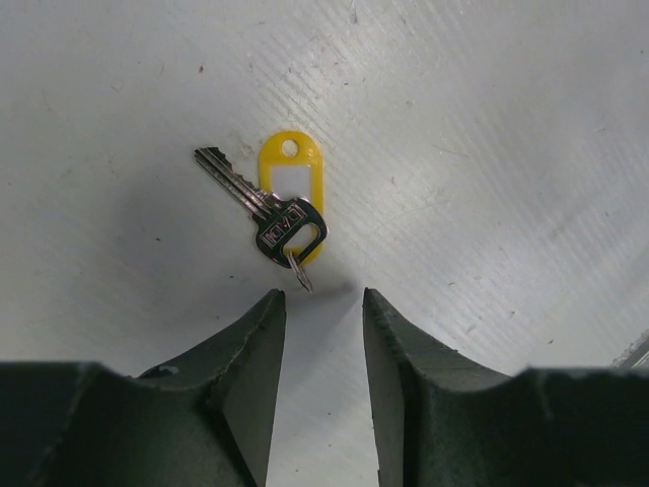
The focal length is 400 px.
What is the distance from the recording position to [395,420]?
7.6 centimetres

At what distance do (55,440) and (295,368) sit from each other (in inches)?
5.35

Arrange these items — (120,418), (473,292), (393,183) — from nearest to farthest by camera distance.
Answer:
1. (120,418)
2. (393,183)
3. (473,292)

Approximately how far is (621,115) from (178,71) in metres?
0.175

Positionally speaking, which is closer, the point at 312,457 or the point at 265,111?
the point at 265,111

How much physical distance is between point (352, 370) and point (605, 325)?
13.0 cm

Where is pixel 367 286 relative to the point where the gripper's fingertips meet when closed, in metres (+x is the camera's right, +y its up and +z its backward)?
(0.017, 0.002, -0.010)

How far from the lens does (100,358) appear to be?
14.3cm

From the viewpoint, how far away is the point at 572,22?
0.149m

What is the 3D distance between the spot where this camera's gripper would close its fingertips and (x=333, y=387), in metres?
0.045

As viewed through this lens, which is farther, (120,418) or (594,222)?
(594,222)

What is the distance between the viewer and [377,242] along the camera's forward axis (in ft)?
0.509

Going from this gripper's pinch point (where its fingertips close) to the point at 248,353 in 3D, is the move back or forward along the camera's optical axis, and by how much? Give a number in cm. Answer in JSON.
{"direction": "back", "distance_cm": 6.2}

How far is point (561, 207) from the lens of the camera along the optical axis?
0.170 m

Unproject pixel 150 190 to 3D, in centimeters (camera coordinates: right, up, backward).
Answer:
(-5.8, 1.9, -13.2)

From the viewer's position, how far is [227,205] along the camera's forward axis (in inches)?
5.48

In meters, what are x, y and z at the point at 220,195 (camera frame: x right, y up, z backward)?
(-0.036, 0.018, -0.138)

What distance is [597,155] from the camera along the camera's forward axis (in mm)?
167

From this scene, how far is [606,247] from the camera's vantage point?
18.1 centimetres

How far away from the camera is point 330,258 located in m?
0.153

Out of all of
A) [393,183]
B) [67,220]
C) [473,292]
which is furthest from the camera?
[473,292]

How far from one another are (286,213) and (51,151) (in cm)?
7.7

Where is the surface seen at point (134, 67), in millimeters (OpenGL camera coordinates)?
(-59, 56, -122)

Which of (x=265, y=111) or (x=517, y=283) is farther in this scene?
(x=517, y=283)

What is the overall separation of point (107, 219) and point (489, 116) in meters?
0.143

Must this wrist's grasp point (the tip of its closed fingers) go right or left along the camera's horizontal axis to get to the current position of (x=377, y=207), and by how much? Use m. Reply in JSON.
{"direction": "right", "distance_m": 0.020}

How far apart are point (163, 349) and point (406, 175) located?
0.112m
